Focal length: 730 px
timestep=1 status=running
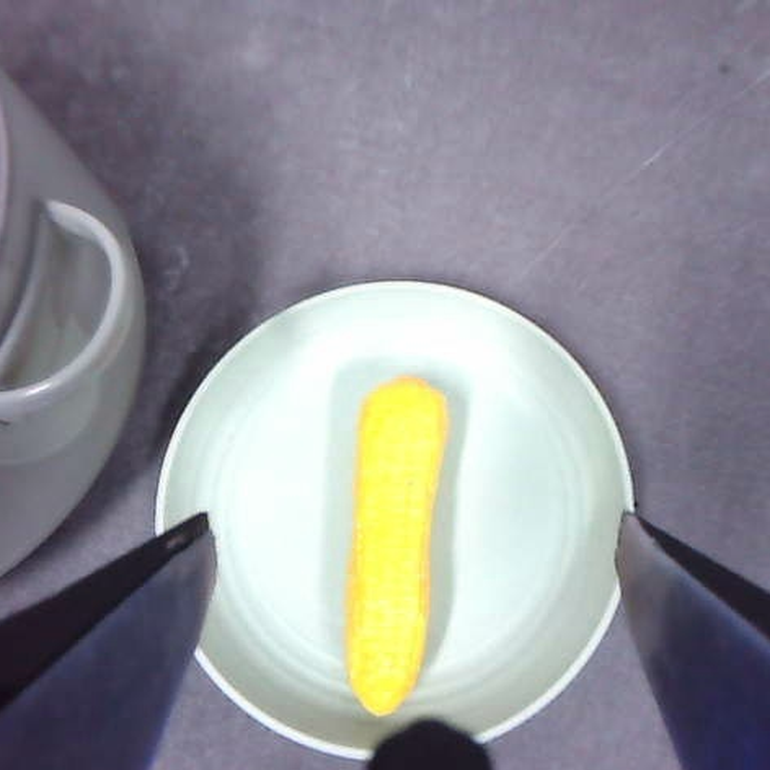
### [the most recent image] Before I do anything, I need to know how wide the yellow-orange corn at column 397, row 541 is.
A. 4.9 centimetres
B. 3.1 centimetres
B.

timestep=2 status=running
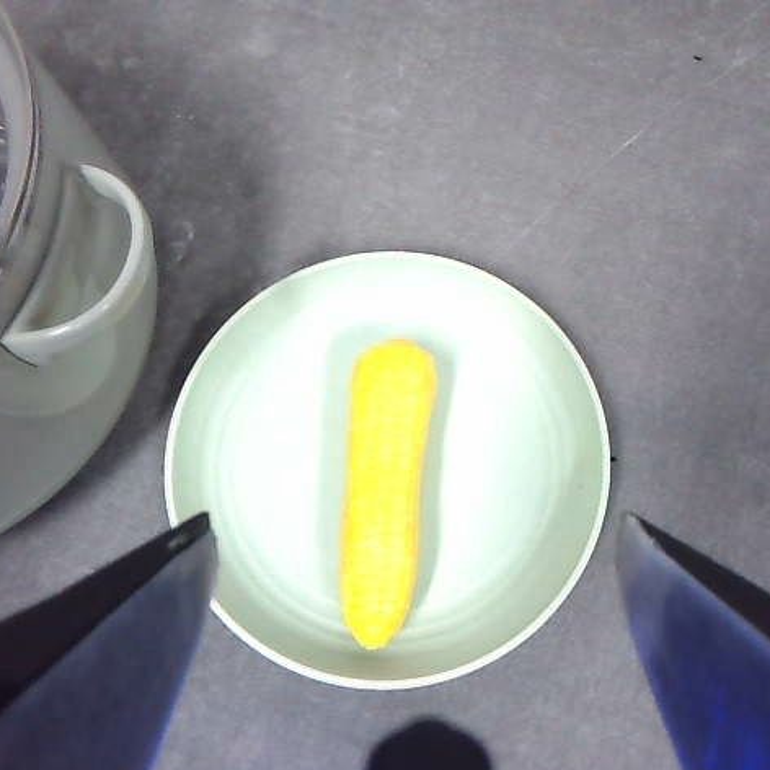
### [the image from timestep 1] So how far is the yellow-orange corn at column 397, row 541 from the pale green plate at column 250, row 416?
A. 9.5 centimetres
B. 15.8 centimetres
A.

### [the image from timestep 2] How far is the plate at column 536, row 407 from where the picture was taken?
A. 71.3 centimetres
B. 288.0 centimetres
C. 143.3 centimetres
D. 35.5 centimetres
D.

